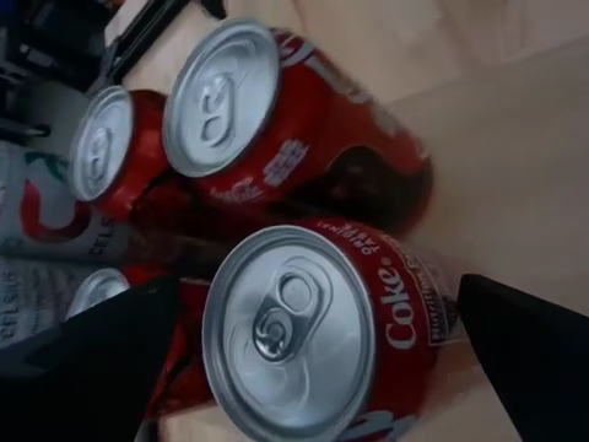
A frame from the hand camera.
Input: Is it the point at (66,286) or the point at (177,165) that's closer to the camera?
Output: point at (177,165)
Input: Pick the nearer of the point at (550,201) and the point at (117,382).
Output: point at (117,382)
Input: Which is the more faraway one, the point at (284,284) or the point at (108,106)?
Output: point at (108,106)
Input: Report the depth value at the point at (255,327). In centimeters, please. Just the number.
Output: 10.0
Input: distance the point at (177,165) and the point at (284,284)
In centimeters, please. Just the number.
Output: 6.2
